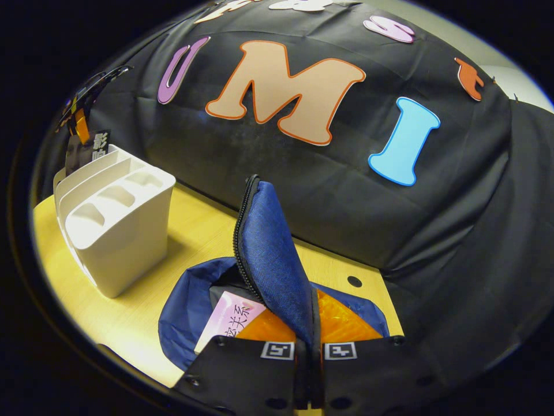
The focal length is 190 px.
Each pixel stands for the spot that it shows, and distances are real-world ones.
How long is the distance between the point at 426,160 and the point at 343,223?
14.23 inches

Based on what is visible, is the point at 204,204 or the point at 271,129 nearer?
the point at 271,129

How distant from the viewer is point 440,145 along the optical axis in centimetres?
38.2

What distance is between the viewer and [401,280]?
581mm

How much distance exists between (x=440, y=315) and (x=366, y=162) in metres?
0.77

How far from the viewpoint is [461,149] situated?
359 millimetres

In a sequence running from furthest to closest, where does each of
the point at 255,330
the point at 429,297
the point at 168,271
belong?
the point at 429,297, the point at 168,271, the point at 255,330

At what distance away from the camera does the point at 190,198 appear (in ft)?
2.09

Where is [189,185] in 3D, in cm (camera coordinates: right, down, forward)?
(-34.4, -9.8, 66.1)

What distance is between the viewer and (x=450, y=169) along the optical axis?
39.4 centimetres

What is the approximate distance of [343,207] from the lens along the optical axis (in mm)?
539

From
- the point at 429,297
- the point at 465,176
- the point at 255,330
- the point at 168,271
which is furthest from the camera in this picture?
the point at 429,297

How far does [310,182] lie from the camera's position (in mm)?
533

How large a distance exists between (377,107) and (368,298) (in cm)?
64.0

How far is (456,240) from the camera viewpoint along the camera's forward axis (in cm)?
46.6

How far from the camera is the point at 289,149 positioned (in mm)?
503

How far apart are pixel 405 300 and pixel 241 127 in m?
1.03

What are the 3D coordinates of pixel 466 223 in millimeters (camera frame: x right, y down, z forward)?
(732, 66, 433)

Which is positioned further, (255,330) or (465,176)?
(465,176)

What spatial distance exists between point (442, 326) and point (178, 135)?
1.31m

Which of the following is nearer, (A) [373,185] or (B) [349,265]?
(A) [373,185]

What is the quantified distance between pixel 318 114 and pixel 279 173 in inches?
8.89

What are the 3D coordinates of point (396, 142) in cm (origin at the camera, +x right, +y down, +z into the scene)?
(33.5, -22.3, 42.1)
